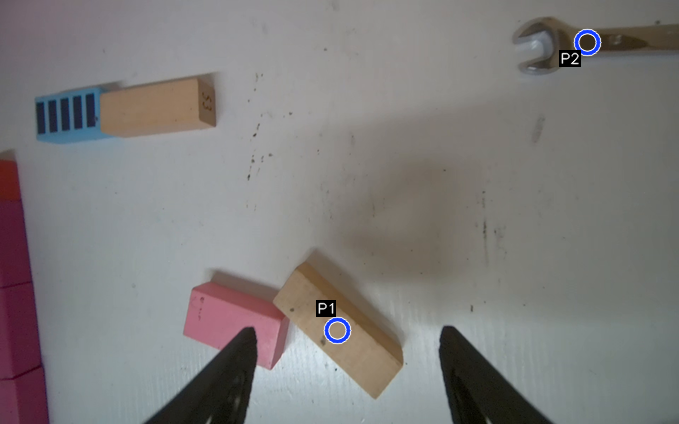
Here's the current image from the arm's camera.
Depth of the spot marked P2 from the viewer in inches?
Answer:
Roughly 4.9 in.
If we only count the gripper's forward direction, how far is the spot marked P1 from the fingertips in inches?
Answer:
Roughly 1.1 in.
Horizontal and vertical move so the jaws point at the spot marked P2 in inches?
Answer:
About 5.0 in to the right and 4.1 in up.
